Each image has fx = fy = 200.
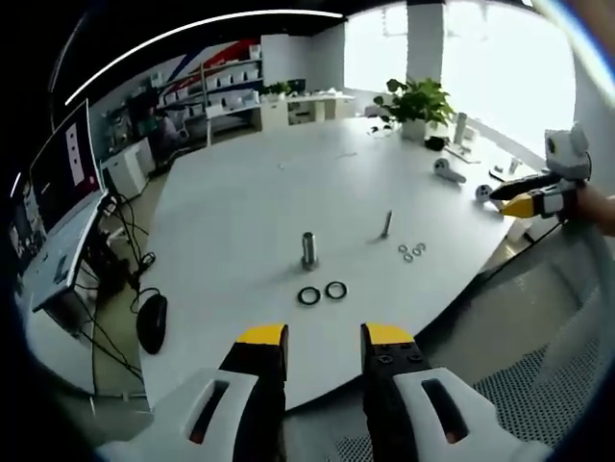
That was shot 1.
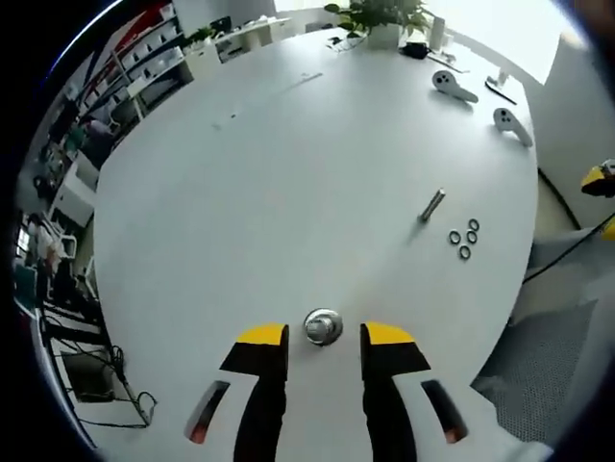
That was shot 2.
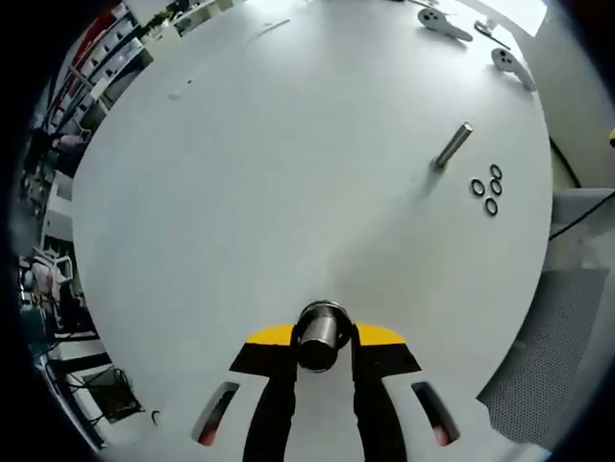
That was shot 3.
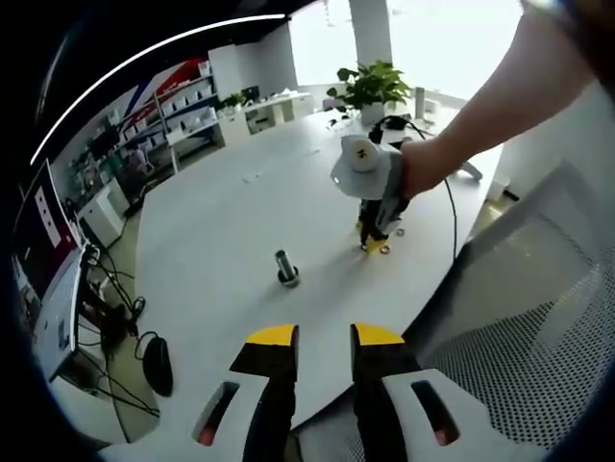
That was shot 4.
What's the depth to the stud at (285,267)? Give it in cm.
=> 30.2 cm
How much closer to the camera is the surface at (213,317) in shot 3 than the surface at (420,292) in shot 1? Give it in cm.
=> 14.3 cm
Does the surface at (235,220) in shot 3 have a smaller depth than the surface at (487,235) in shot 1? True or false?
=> true
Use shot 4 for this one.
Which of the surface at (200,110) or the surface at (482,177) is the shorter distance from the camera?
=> the surface at (482,177)
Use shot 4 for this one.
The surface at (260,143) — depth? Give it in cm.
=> 90.6 cm
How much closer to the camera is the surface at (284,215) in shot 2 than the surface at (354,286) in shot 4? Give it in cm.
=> 7.0 cm
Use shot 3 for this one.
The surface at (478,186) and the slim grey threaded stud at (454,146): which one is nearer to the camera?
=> the slim grey threaded stud at (454,146)
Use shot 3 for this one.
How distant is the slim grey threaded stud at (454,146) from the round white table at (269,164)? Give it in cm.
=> 15.8 cm
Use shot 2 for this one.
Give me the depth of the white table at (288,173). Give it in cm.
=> 26.6 cm
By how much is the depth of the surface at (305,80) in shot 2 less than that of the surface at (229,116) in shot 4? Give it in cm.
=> 186.2 cm
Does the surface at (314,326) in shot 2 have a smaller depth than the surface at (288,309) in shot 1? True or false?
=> true
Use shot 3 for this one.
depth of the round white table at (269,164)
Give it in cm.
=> 17.3 cm
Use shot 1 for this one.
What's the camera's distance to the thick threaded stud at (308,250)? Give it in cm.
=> 30.9 cm
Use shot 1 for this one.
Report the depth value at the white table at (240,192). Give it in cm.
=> 52.6 cm
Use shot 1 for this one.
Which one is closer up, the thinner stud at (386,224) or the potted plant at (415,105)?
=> the thinner stud
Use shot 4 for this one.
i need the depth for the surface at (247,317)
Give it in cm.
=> 29.2 cm
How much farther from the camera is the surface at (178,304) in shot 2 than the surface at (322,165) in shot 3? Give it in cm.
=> 3.7 cm
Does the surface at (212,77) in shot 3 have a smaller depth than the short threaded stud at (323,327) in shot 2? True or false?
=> false
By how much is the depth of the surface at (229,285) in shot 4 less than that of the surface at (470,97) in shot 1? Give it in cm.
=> 110.6 cm
